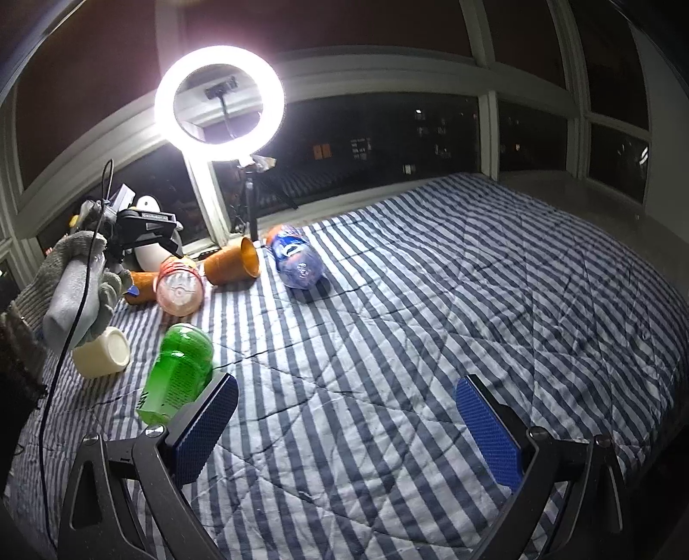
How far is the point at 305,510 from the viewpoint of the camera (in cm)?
15.7

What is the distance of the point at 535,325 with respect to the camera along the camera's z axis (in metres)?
0.255

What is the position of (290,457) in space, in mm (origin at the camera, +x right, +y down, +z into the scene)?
(-47, 136, 196)

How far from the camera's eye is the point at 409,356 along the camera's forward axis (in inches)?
10.37

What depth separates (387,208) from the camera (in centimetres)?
56.7

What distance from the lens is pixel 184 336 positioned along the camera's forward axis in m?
0.254

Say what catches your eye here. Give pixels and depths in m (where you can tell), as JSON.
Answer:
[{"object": "green bottle", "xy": [179, 373], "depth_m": 0.225}, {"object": "striped quilt", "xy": [431, 302], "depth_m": 0.319}, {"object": "ring light", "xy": [220, 99]}]

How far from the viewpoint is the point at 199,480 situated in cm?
17.7

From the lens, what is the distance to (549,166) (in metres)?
0.869

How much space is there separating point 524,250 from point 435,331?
0.783ft

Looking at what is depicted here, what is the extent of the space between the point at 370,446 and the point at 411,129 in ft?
2.620

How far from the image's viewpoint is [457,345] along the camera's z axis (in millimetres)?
262

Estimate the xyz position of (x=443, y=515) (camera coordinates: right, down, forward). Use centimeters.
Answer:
(7.2, 15.8, 13.6)

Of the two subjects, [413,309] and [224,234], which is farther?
[224,234]

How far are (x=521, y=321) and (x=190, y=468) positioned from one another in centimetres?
32.9

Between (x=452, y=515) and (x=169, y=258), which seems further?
(x=169, y=258)

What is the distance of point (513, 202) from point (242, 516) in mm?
679

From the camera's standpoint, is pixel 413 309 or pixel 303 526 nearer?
pixel 303 526
